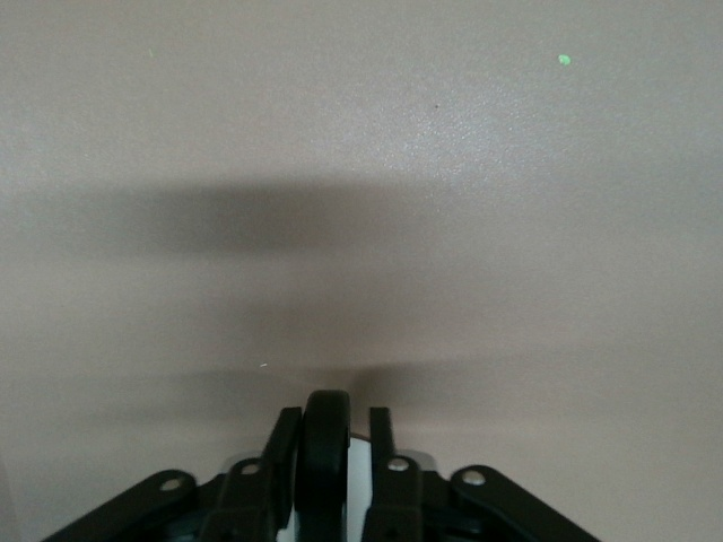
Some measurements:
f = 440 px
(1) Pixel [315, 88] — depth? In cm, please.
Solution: 17.1 cm
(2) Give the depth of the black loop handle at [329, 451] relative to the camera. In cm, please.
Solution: 14.9 cm
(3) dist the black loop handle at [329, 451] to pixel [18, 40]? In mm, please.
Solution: 194 mm
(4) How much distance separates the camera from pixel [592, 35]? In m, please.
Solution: 0.166 m
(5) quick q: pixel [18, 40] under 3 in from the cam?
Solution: no
